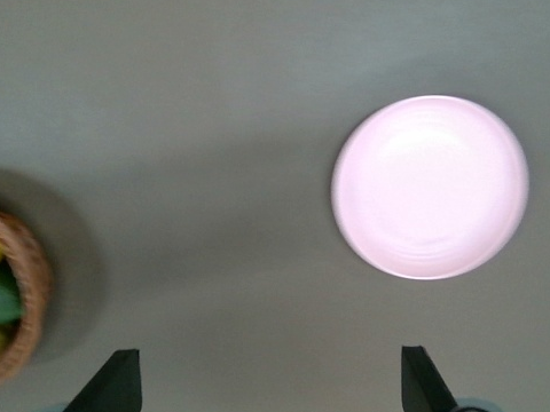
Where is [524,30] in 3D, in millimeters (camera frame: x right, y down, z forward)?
(255, -180, 432)

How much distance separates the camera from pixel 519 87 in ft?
1.461

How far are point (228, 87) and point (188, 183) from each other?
116 millimetres

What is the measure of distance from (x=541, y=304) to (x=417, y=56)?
32.0 cm

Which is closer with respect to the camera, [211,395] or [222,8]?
[222,8]

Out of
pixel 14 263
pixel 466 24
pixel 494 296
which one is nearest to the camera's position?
pixel 466 24

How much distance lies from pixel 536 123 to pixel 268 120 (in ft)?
0.940

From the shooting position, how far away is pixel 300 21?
1.478ft

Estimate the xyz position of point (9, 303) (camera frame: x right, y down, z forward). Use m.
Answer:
(-0.275, 0.102, 0.477)

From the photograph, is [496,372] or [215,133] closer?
[215,133]

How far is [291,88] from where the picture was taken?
46.7cm

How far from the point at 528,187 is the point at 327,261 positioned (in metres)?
0.238

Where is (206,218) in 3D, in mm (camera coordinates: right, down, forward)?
(-77, 13, 510)

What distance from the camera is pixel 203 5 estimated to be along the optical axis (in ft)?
1.496

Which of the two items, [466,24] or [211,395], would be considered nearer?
[466,24]

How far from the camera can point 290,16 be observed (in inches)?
17.73

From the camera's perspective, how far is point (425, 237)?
1.577 ft

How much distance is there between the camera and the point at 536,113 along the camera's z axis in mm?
450

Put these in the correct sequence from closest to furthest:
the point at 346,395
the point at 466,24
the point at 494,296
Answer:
the point at 466,24 → the point at 494,296 → the point at 346,395

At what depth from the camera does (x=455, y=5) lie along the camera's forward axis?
0.433 metres

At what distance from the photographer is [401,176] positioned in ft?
1.538

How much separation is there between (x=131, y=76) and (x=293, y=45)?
17.7 centimetres

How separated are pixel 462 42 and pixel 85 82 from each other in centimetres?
40.2
